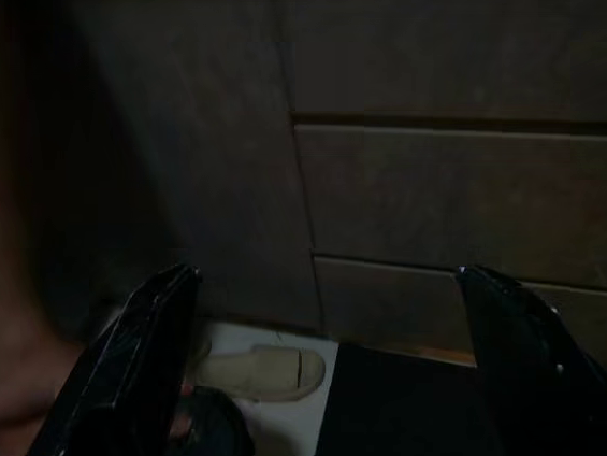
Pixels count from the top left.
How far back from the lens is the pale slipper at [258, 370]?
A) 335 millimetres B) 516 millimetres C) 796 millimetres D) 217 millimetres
C
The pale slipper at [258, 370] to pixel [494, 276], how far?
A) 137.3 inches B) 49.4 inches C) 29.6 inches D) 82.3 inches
C
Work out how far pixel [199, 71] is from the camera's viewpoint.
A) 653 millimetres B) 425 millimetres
B
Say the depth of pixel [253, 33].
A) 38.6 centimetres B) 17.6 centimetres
A
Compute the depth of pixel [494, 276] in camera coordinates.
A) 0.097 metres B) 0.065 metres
A
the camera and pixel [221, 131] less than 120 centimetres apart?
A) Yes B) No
A
